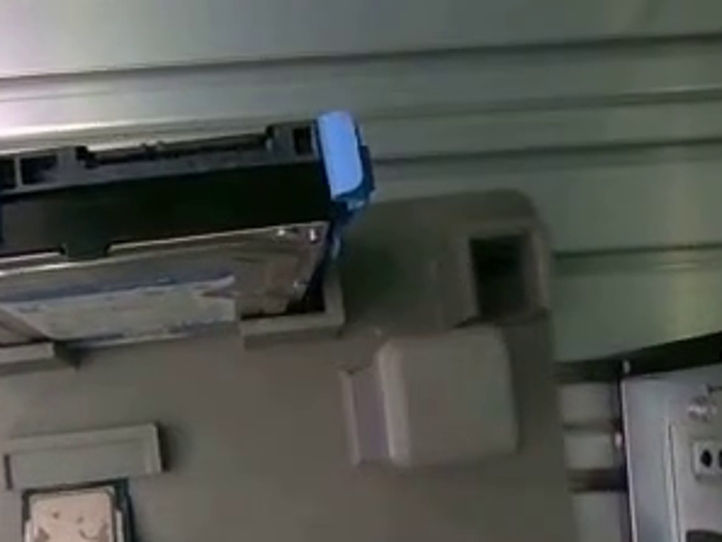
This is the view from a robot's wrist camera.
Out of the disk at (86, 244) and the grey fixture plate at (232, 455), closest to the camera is the disk.
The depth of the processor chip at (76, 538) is 313mm.
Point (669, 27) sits 387mm from the camera.
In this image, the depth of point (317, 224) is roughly 200mm.
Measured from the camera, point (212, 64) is 364mm away.
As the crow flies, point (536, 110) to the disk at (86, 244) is 224mm.
